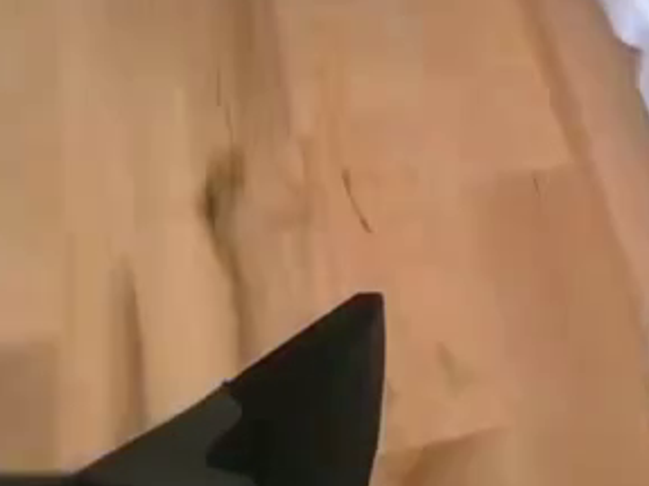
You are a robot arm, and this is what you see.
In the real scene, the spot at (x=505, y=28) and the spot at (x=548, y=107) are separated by 4 cm, point to point.
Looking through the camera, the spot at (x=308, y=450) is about 7 cm away.
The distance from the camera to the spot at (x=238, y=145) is 26 cm.
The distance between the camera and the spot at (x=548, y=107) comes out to 26 cm.
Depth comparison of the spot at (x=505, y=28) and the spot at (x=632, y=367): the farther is the spot at (x=505, y=28).
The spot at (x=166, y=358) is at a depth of 24 cm.
